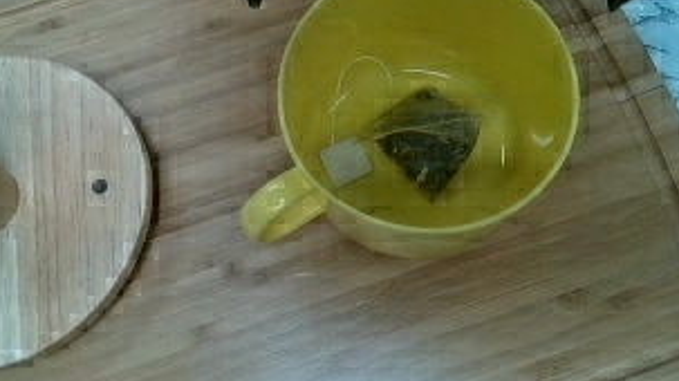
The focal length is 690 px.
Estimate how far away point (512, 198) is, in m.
0.28
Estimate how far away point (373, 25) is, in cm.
30.2
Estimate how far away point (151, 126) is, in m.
0.34
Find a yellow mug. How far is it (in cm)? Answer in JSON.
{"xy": [424, 25], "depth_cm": 30.5}
